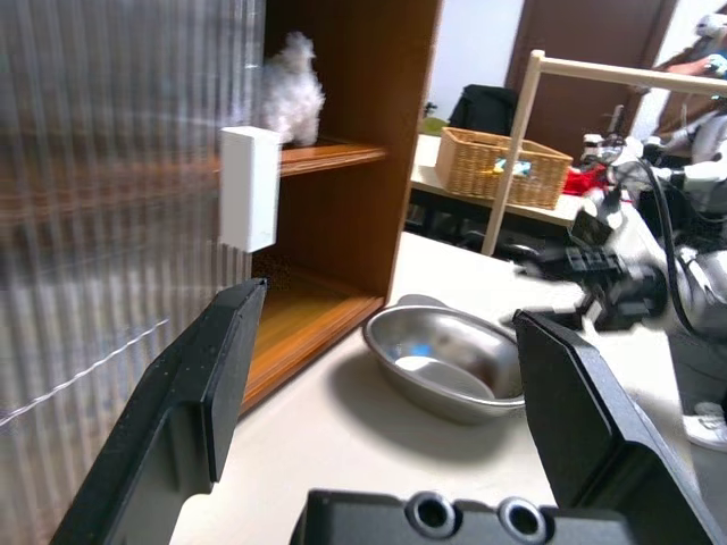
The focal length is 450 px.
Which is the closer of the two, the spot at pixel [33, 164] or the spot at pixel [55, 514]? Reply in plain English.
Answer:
The spot at pixel [33, 164], I think.
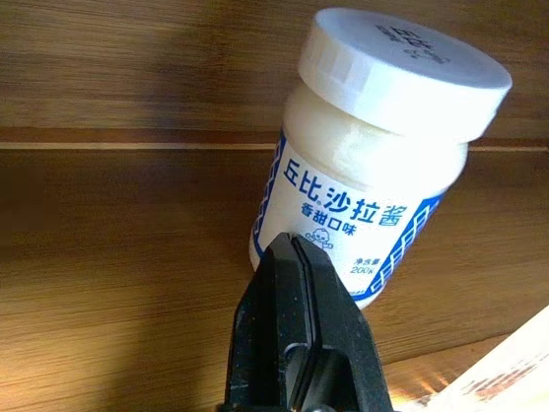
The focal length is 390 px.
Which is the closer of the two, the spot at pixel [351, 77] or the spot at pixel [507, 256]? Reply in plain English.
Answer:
The spot at pixel [351, 77], I think.
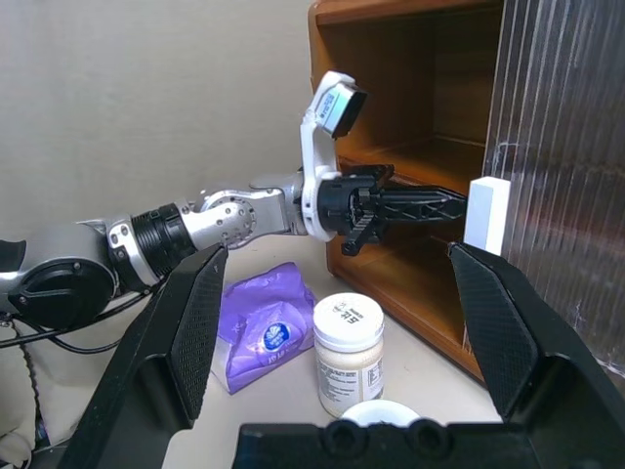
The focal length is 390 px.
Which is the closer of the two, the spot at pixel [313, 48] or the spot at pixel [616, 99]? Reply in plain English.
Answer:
The spot at pixel [616, 99], I think.
